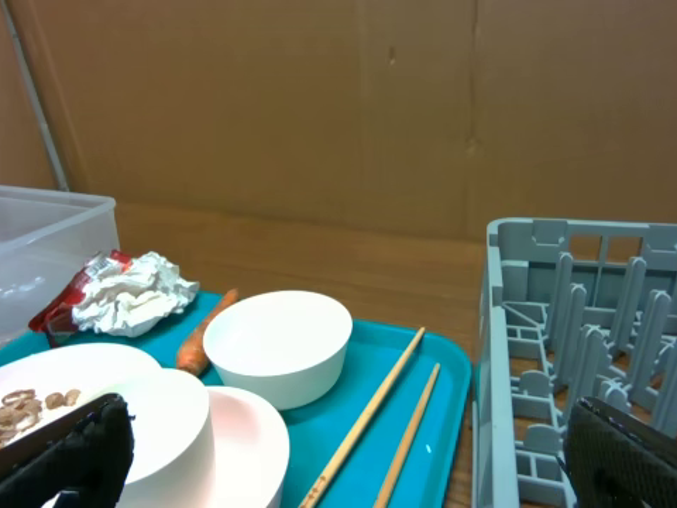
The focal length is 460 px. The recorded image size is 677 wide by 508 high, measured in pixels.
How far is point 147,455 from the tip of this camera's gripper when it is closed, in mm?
154

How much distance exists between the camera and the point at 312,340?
39.3 cm

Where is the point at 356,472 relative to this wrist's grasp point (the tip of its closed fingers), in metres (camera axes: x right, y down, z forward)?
(0.010, 0.106, 0.199)

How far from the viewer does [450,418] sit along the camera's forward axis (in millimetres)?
327

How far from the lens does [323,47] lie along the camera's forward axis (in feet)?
1.97

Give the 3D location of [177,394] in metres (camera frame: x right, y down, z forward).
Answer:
(-0.084, 0.073, 0.239)

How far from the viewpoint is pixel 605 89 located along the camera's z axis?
0.48 meters

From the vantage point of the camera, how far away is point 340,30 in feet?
1.90

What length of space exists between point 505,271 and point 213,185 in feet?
1.75

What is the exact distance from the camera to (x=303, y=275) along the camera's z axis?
1.820ft

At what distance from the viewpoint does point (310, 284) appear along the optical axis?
1.754ft

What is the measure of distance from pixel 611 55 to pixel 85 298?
0.59 m

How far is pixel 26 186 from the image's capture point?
95.7 cm

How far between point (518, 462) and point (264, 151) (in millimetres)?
563

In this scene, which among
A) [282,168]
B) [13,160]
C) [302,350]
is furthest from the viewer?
[13,160]

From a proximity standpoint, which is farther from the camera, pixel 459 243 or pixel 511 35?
pixel 459 243

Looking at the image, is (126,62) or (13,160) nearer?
(126,62)

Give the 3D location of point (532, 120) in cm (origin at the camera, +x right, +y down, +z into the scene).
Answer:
(22.7, -15.6, 52.8)

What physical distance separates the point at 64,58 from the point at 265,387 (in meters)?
0.81

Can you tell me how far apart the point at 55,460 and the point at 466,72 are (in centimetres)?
56.3

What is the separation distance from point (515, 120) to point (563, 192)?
105mm

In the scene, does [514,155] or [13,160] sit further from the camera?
[13,160]

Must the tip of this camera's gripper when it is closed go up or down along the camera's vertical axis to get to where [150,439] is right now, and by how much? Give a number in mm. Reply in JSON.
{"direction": "down", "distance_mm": 52}

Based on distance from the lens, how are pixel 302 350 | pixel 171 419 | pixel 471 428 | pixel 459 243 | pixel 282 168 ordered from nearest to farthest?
pixel 171 419
pixel 471 428
pixel 302 350
pixel 459 243
pixel 282 168

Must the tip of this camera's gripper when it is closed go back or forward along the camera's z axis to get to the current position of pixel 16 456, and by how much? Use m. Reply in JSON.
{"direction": "back", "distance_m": 0.028}

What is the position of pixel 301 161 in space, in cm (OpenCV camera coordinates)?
(-5.5, -13.8, 68.6)

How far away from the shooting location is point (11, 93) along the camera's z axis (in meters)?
0.89
